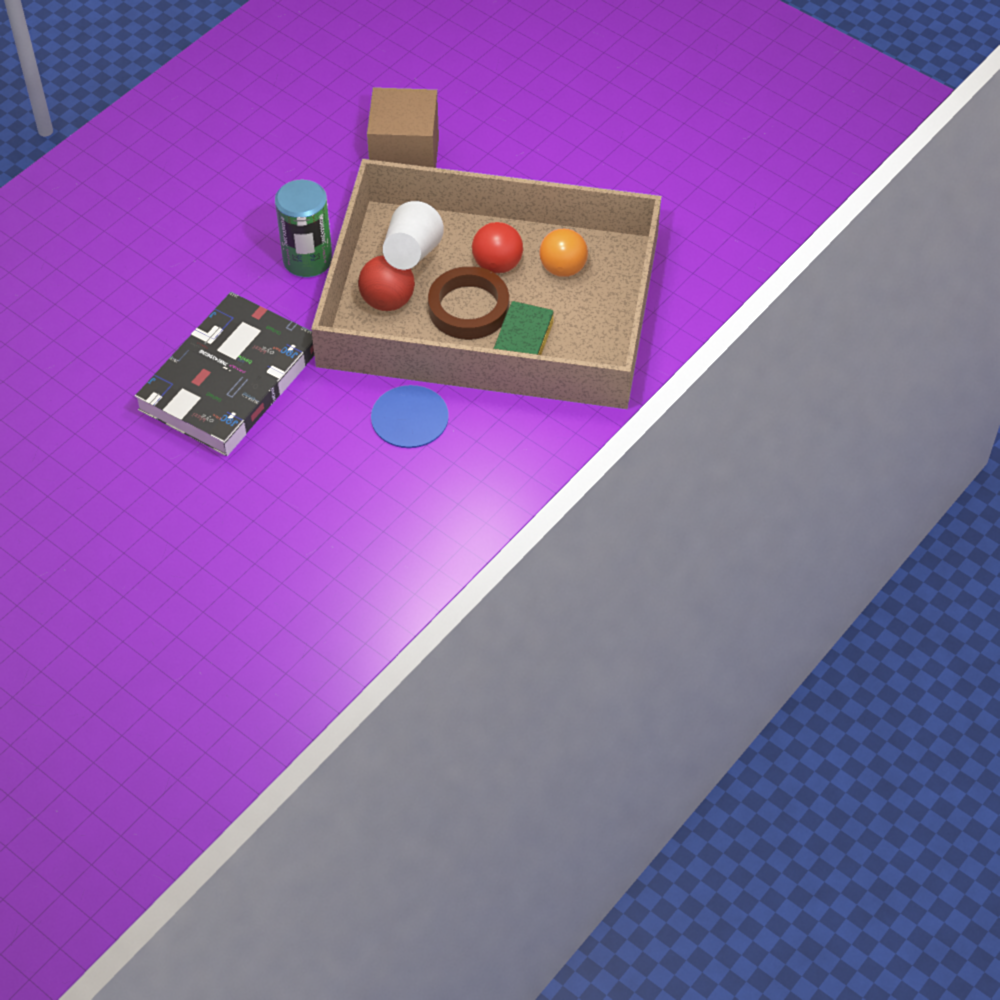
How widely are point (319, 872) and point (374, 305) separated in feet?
3.033

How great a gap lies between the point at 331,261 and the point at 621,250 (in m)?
0.385

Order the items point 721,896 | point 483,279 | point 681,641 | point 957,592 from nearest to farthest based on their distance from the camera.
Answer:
point 681,641
point 483,279
point 721,896
point 957,592

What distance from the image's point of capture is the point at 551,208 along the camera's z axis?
105.18 inches

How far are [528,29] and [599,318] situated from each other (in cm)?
56.2

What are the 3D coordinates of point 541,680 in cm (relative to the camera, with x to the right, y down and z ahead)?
(4.3, 18.8, 209.2)

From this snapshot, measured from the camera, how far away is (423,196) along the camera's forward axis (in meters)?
2.695

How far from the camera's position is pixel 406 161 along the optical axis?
2.710 m

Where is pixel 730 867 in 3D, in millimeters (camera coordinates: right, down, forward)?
(337, 538, 2939)

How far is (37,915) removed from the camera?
6.969ft

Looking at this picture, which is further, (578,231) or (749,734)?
(749,734)

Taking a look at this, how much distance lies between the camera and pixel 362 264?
104.52 inches

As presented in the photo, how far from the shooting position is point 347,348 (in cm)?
251.5

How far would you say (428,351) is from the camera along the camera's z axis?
2.492 m

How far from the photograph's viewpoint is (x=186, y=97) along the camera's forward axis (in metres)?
2.844

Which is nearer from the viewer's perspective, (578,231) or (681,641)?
(681,641)

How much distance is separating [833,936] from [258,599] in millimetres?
1054

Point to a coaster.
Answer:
(409,416)
